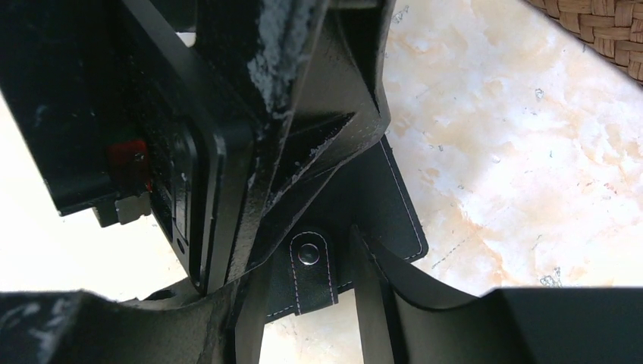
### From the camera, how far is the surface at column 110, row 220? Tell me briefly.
Close to 2.8 in.

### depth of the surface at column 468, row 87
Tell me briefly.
Depth: 6.3 in.

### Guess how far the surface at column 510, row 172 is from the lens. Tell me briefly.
The surface at column 510, row 172 sits about 6.4 in away.

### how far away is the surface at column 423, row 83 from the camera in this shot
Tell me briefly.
It's 6.3 in away.

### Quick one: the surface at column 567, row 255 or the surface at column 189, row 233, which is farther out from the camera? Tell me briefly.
the surface at column 567, row 255

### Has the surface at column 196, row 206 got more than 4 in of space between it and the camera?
nope

